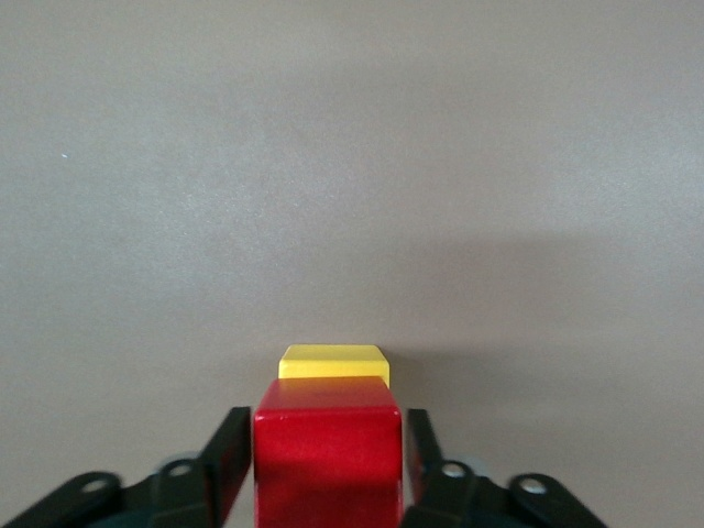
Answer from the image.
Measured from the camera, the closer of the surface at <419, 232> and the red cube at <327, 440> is the red cube at <327, 440>.
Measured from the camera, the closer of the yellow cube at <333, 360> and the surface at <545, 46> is the yellow cube at <333, 360>.
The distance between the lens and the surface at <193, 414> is 23.7cm.
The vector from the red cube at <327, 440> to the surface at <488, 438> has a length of 14.6cm.
